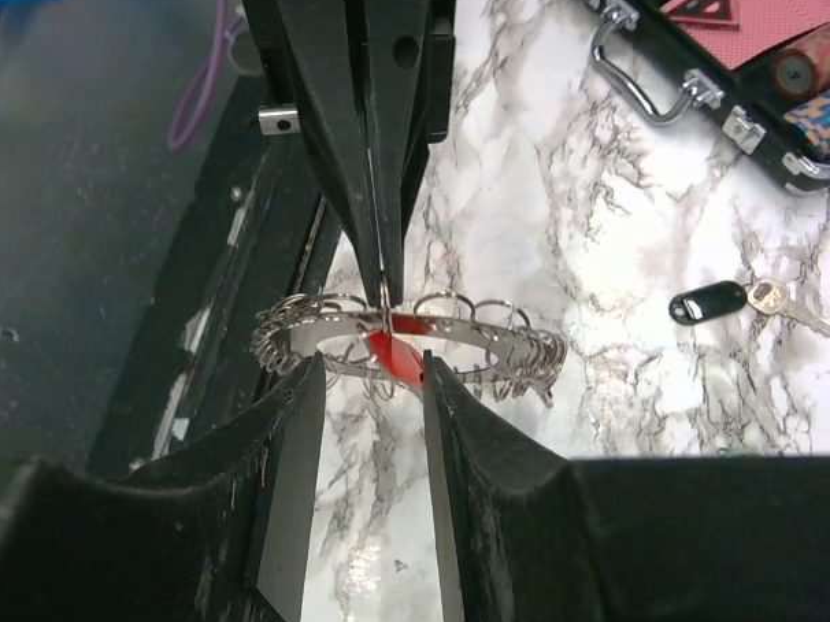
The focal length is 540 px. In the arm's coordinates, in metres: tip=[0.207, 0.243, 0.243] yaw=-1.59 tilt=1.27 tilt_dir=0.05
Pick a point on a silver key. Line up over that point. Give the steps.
Silver key: pixel (767, 296)
Spot straight below the gripper: (458, 459)
Offset right in the picture ≈ 0.208 m
Offset up in the picture ≈ 0.095 m
Picture right, in the arm's axes = (cos(yaw), sin(yaw)) = (cos(-1.59), sin(-1.59)) = (-0.019, -1.000)
Picture up, in the arm's axes = (-sin(yaw), cos(yaw)) = (1.000, -0.019)
Move = offset right × picture right + offset up × picture up = 0.208 × (-0.019, -1.000) + 0.095 × (1.000, -0.019) = (0.091, -0.210) m
Target = tip + move = (0.207, 0.243) + (0.091, -0.210) = (0.298, 0.033) m
Length of the move = √(0.091² + (-0.210)²) = 0.229 m
Lined up to begin with (within 0.02 m)? 0.229 ≥ 0.02, so no
